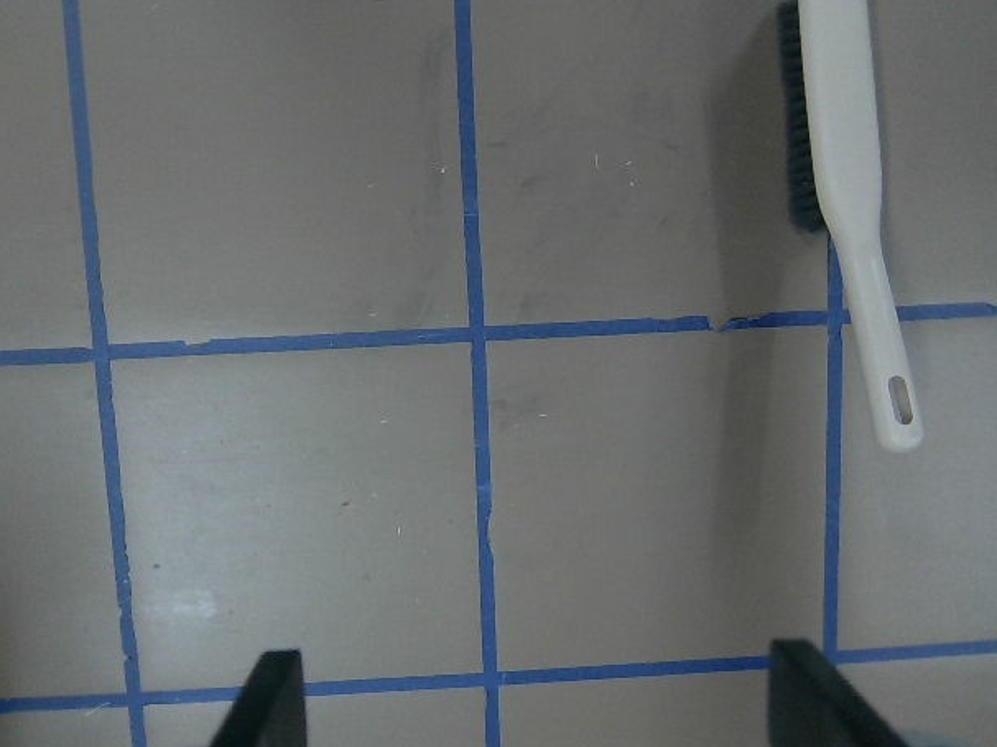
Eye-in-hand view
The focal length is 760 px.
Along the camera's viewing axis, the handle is 44 cm out.
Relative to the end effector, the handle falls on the right.
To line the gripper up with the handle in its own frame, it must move 9 cm up.
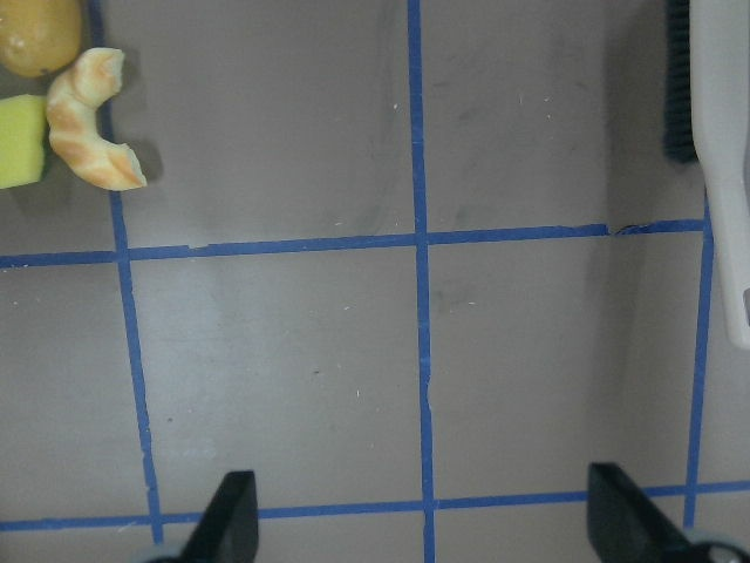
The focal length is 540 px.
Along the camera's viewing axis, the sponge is 40 cm out.
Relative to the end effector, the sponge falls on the left.
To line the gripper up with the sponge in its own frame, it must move 16 cm up.
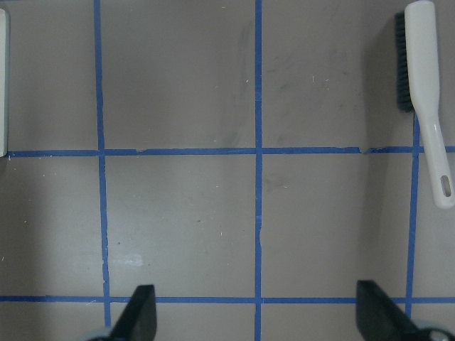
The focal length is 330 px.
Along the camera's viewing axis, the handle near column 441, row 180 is 42 cm out.
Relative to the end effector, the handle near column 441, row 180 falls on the right.
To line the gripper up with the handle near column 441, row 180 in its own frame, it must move 2 cm up.
